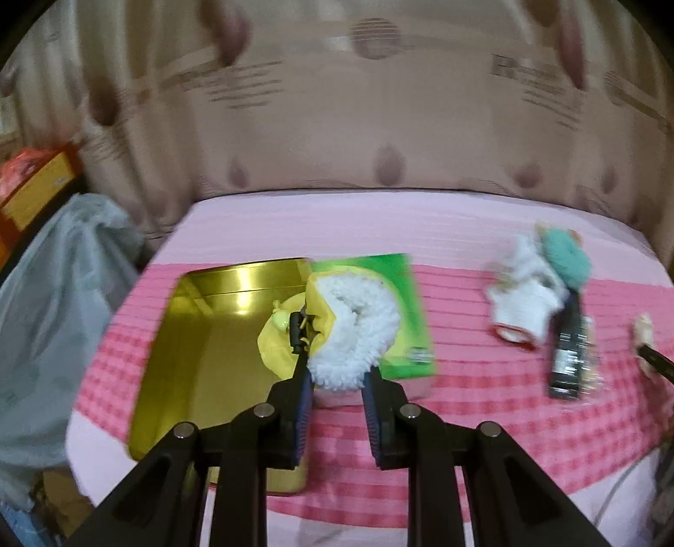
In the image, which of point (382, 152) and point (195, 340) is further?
point (382, 152)

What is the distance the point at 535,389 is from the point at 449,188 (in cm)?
37.6

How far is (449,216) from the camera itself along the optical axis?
1.332 feet

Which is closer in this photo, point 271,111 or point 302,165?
point 271,111

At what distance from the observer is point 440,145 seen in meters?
0.40

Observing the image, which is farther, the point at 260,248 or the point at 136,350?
the point at 260,248

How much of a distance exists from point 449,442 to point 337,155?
0.46 metres

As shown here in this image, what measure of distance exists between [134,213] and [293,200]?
40.4 cm

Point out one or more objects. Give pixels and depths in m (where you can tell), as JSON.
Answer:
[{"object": "grey plastic bag", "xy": [50, 314]}, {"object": "white cloth", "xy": [523, 292], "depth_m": 0.245}, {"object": "open gold tin", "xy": [202, 336], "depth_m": 0.291}]

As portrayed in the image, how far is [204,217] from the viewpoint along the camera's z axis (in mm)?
494

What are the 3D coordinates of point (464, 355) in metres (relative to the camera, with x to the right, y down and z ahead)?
(0.130, 0.082, 0.239)

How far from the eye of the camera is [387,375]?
6.95 inches

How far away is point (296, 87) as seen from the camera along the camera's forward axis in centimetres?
35.2

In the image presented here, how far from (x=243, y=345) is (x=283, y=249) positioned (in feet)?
0.54

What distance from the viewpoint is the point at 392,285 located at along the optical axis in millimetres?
232

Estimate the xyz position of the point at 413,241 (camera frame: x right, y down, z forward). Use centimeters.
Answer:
(11.0, -4.6, 36.9)

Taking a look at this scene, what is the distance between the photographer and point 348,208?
1.454ft

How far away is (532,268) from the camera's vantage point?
0.793 ft
